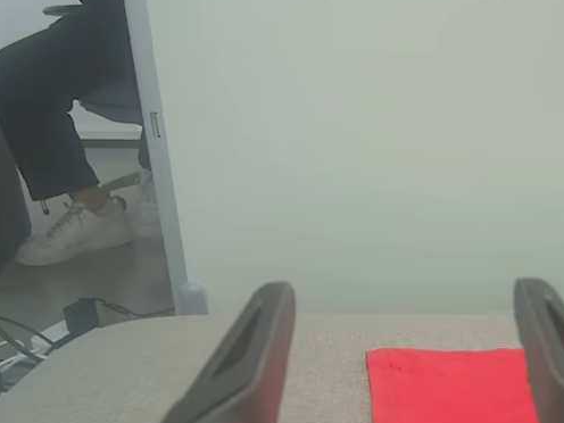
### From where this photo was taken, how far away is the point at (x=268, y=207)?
33.0 inches

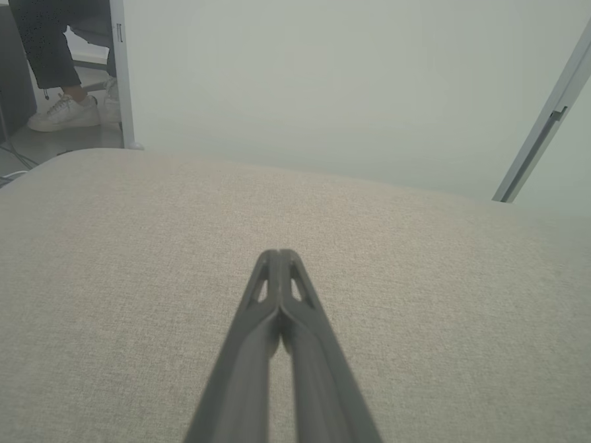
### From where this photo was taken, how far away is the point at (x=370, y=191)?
19.3 inches

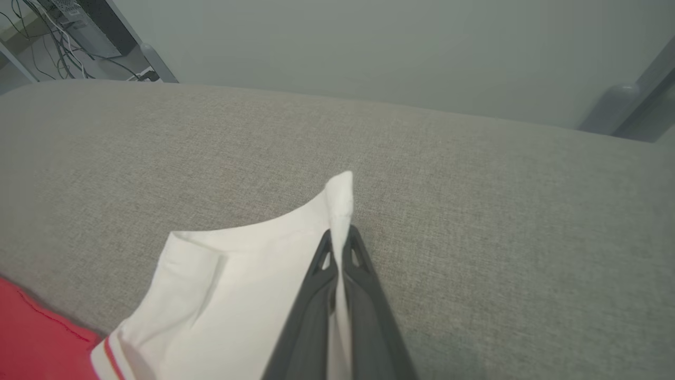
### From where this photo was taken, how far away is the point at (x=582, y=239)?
5.1 inches

